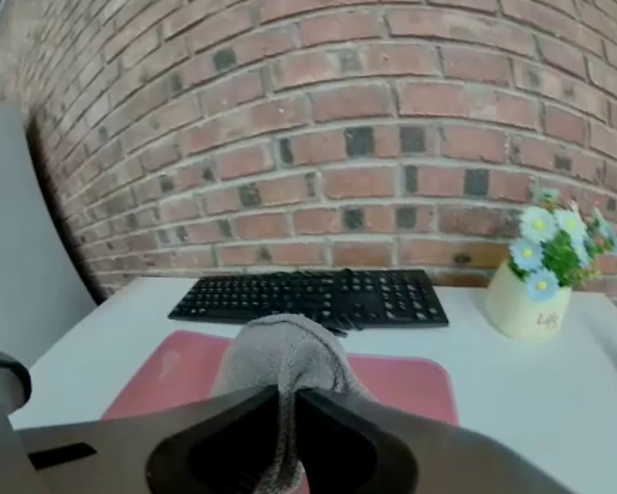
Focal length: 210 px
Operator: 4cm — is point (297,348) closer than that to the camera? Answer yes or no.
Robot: no
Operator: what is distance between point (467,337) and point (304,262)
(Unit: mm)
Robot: 292mm
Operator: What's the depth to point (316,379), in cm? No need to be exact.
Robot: 9cm
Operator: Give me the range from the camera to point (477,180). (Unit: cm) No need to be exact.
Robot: 29cm
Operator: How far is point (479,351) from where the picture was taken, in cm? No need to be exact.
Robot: 20cm
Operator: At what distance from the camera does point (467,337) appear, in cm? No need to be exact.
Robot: 23cm
